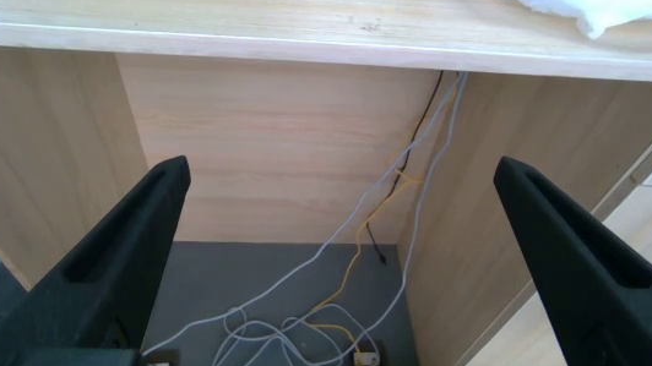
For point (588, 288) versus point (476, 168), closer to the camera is point (588, 288).
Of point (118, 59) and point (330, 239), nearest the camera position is point (118, 59).
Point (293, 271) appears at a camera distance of 49.3 inches.
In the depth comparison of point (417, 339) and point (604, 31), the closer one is point (604, 31).
